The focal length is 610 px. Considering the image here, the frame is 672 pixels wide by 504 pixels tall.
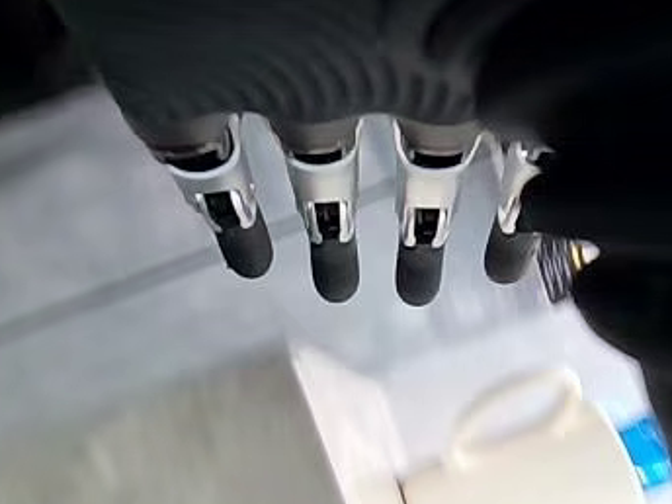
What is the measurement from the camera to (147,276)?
0.636m

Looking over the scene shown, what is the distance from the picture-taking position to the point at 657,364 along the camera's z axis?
0.061 m

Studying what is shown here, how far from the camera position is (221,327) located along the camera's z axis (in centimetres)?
62.1

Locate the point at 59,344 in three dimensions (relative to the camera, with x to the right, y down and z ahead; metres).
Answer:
(-0.274, 0.095, 0.623)

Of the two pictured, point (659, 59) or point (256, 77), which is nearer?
point (659, 59)

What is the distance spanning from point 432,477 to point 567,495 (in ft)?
0.241

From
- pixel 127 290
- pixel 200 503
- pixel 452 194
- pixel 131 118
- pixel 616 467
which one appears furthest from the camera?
pixel 127 290

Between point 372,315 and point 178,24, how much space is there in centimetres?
55.8

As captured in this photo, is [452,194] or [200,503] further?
[200,503]

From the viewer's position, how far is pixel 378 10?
0.196 ft

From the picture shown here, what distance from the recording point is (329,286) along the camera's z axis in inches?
6.04

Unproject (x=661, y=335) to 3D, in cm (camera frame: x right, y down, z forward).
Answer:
(3.3, 0.8, 5.9)

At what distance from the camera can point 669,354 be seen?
5.9 centimetres

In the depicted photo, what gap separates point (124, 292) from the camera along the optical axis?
0.633 metres

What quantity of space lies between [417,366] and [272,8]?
0.563m

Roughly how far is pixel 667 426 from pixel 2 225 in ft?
2.278

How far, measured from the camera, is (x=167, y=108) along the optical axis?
85mm
